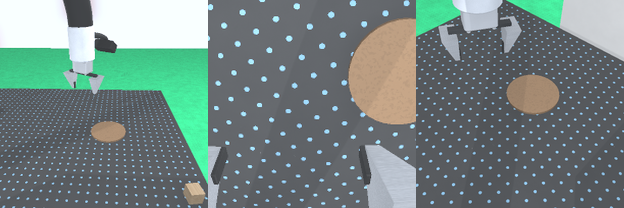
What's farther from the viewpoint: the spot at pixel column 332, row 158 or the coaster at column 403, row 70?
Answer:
spot at pixel column 332, row 158
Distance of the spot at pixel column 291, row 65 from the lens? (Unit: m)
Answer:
0.205
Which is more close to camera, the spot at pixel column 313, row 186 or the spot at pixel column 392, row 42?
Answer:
spot at pixel column 392, row 42
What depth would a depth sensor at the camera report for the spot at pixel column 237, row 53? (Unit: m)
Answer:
0.199
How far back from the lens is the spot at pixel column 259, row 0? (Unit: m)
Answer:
0.178
